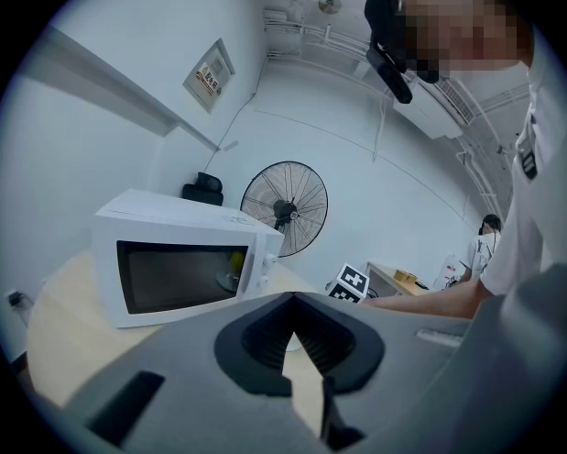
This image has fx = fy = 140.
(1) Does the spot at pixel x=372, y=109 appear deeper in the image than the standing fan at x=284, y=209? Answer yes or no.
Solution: yes
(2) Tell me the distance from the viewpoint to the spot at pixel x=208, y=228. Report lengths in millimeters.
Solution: 249 millimeters
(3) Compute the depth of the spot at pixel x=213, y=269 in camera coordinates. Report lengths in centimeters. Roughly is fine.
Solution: 29 centimeters
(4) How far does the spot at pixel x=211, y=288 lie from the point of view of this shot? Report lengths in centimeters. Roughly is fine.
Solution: 30 centimeters
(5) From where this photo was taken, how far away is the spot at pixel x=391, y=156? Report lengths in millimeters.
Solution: 1471 millimeters
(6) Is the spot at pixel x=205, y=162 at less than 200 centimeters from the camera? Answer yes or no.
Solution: yes
